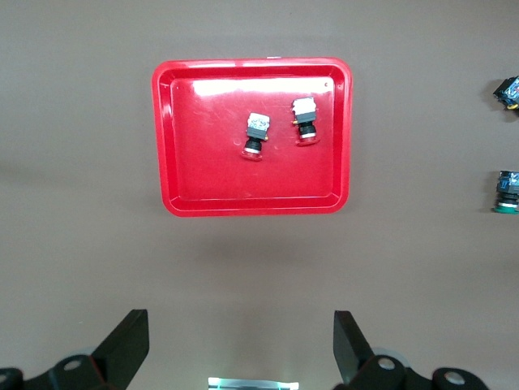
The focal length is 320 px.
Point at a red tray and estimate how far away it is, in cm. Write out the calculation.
Position in the image: (204, 99)
Opposite edges: (158, 139), (350, 134)
Span in the image = √((350 − 158)² + (139 − 134)²) = 192 px
Real span ≈ 33.1 cm
Distance from the camera = focal length × real span ÷ span in the image = 320 × 33.1 ÷ 192 = 55.2 cm
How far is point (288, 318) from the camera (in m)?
0.650
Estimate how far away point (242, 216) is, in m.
0.599
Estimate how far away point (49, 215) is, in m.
0.594
